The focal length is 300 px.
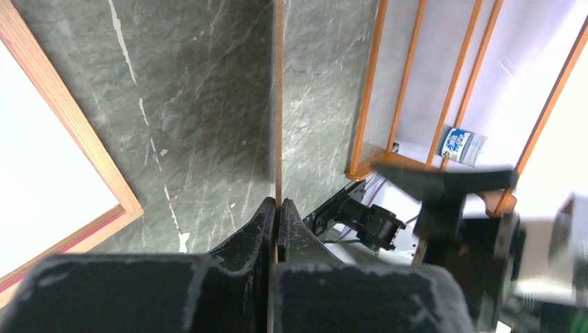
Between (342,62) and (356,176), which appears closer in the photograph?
(342,62)

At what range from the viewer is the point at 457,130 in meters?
0.59

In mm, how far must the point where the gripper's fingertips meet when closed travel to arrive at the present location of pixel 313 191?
446

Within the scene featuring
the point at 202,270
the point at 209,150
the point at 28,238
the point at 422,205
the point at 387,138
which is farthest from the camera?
the point at 387,138

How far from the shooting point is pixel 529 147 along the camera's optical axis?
494 mm

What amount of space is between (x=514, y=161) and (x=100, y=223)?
0.80 metres

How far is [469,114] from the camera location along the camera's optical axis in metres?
0.70

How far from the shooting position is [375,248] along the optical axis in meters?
0.61

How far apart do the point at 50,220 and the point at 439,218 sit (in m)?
0.36

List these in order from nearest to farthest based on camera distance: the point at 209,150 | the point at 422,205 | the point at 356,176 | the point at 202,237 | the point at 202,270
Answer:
the point at 202,270, the point at 422,205, the point at 209,150, the point at 202,237, the point at 356,176

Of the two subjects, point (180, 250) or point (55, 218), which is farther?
point (180, 250)

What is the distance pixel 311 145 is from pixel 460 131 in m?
0.30

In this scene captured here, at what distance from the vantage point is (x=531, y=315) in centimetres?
25.5

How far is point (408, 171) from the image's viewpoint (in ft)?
0.94

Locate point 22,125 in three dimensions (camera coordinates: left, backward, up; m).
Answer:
(0.203, -0.222, 0.032)

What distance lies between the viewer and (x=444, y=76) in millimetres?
692

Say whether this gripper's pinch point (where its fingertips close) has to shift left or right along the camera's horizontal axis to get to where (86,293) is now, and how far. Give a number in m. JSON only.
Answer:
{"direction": "left", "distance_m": 0.016}

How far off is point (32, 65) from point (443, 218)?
0.36m

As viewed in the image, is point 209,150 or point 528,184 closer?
point 209,150

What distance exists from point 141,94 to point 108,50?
45mm

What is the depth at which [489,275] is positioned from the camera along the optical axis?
22.3cm

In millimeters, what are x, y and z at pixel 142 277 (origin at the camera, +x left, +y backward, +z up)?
(17, -33, -12)

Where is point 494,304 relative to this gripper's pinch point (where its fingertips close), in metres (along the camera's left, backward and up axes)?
(-0.145, -0.056, -0.077)

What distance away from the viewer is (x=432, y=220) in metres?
0.30

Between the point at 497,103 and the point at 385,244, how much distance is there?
400 mm

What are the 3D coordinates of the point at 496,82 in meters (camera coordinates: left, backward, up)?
(-0.438, -0.638, 0.184)

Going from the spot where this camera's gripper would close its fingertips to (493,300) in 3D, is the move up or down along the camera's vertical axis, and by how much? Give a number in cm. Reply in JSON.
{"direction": "down", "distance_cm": 7.5}
